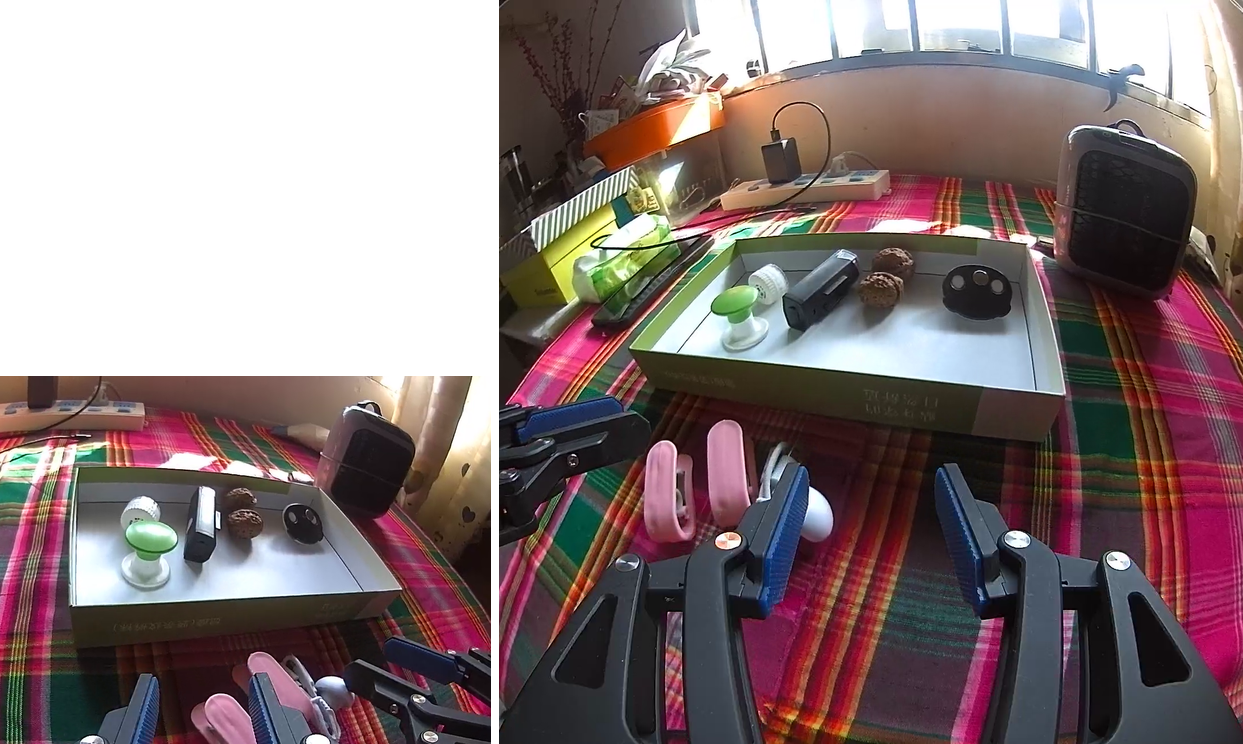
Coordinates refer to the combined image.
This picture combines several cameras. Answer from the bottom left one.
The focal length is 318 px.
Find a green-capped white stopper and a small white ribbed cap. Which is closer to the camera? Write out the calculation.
Green-capped white stopper: at (148, 553), depth ≈ 18.4 cm
Small white ribbed cap: at (139, 510), depth ≈ 21.4 cm
Depths: 18.4 < 21.4
Closer to the camera: green-capped white stopper
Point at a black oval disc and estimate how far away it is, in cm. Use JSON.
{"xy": [302, 524], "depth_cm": 27.9}
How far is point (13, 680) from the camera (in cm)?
14.2
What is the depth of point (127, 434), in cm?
37.1
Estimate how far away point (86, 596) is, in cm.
18.6
